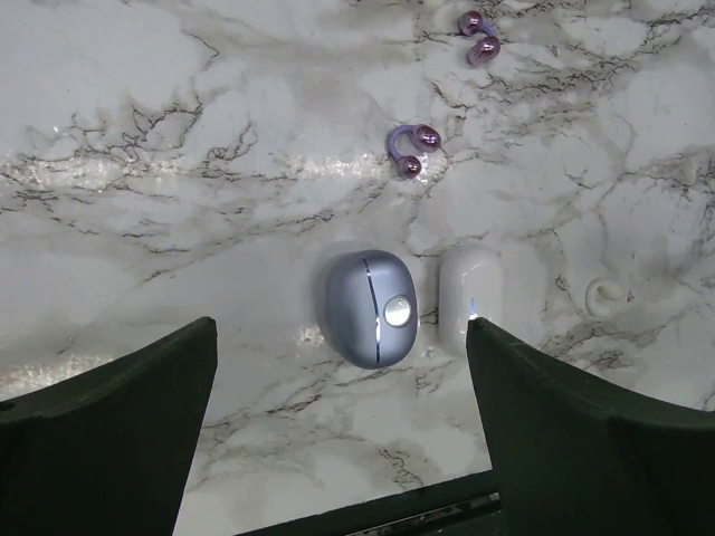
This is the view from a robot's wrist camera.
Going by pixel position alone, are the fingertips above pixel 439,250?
No.
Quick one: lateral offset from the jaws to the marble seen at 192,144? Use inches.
It comes to 2.9 in left.
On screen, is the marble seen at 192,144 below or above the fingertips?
In the image, the marble seen at 192,144 is above the fingertips.
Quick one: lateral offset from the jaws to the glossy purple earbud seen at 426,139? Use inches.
It comes to 1.6 in right.
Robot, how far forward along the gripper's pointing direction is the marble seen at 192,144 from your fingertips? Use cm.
Roughly 10.0 cm.
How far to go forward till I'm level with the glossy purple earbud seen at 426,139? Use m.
It's 0.126 m.
